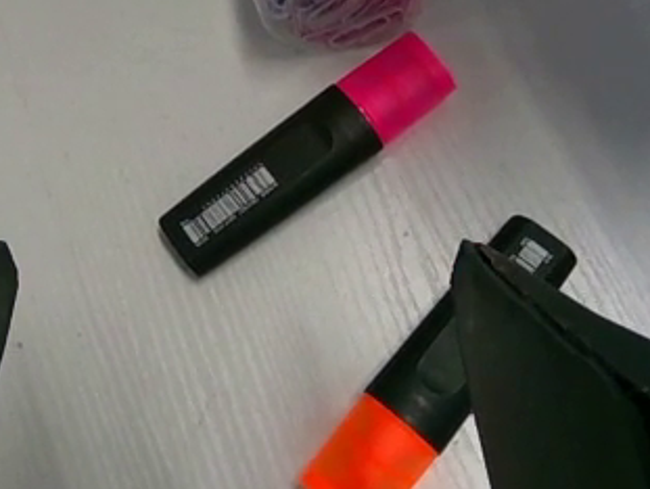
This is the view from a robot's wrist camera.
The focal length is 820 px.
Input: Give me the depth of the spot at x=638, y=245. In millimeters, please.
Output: 264 mm.
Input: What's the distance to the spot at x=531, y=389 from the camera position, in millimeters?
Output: 113 mm.
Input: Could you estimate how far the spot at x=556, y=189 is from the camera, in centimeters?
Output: 26.9 cm.
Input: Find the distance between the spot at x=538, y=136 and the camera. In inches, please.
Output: 10.8 in.
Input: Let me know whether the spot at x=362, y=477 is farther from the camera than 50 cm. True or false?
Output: False.
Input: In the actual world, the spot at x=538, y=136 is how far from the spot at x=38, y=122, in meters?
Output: 0.172 m.
